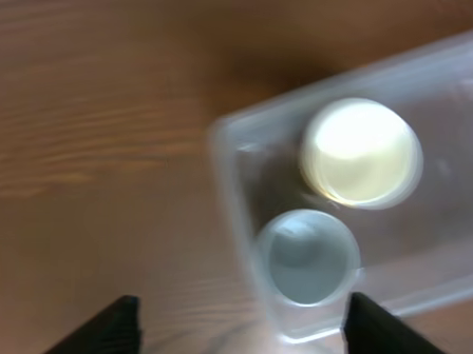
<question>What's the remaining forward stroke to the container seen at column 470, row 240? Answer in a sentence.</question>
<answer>The gripper's remaining advance to be level with the container seen at column 470, row 240 is 8.8 inches.</answer>
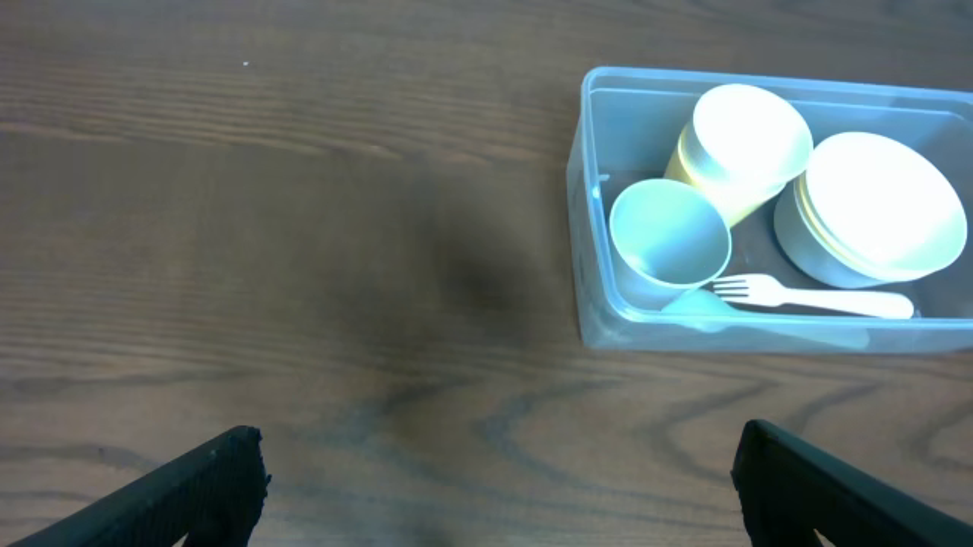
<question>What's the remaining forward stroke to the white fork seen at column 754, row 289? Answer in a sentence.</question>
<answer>The gripper's remaining advance to be level with the white fork seen at column 754, row 289 is 10.2 inches.</answer>
